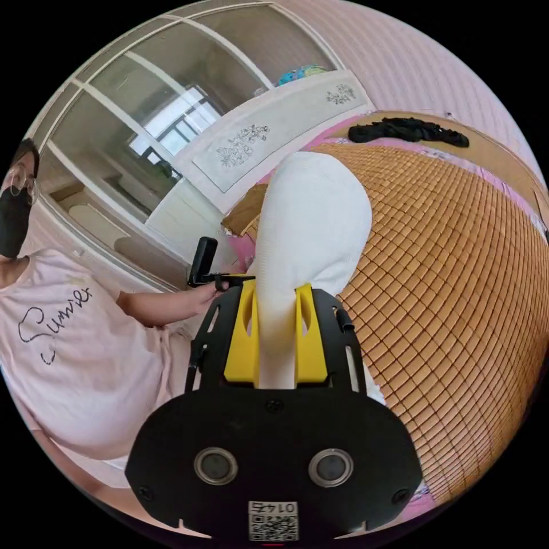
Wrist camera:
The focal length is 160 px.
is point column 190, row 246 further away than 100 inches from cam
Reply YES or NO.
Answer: NO.
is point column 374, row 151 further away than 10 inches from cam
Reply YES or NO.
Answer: YES.
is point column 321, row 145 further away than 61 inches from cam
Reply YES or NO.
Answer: NO.
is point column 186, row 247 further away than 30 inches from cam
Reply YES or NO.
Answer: YES.
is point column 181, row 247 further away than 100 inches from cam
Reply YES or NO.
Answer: NO.
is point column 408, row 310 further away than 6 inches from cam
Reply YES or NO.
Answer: YES.
